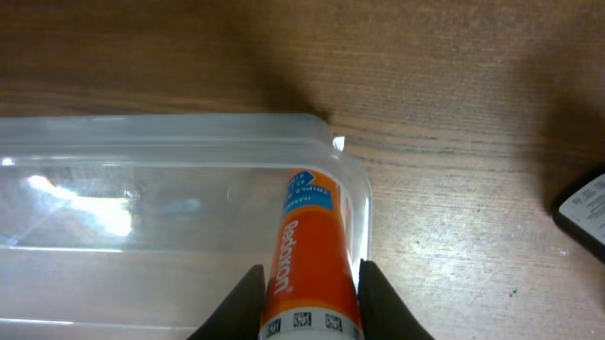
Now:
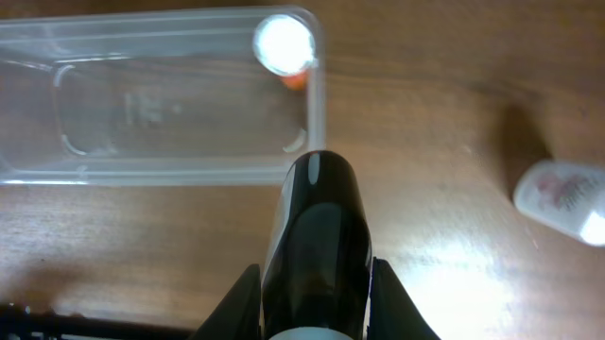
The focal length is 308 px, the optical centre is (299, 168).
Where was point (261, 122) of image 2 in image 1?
[259, 210]
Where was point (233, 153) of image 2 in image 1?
[221, 247]
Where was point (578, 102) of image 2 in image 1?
out of view
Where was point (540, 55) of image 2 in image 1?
out of view
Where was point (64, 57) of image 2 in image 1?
out of view
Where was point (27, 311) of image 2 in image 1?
out of view
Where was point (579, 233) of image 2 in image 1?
out of view
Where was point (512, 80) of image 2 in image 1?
out of view
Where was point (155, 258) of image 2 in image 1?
out of view
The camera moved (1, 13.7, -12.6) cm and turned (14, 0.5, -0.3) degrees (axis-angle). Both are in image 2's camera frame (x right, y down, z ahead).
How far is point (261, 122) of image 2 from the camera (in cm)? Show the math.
Same point in image 1: (259, 210)
Lens distortion: small
With the camera's turn undone = (259, 210) rotated by (-14, -0.5, 0.3) degrees = (253, 291)
Disparity in y = 291 − 122 = 169 px
Pixels from centre = 291 − 168 = 123 px
Depth = (focal length × move down − pixels from centre × move ahead) / disparity = (308 × 13.7 − 123 × (-12.6)) / 169 = (4219.6 − (-1549.8)) / 169 = 5769.4 / 169 = 34.1 cm
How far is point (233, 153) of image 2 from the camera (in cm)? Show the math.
Same point in image 1: (221, 247)
Lens distortion: small
With the camera's turn undone = (221, 247) rotated by (-14, -0.5, 0.3) degrees = (209, 334)
Disparity in y = 334 − 153 = 181 px
Pixels from centre = 334 − 168 = 166 px
Depth = (focal length × move down − pixels from centre × move ahead) / disparity = (308 × 13.7 − 166 × (-12.6)) / 181 = (4219.6 − (-2091.6)) / 181 = 6311.2 / 181 = 34.9 cm
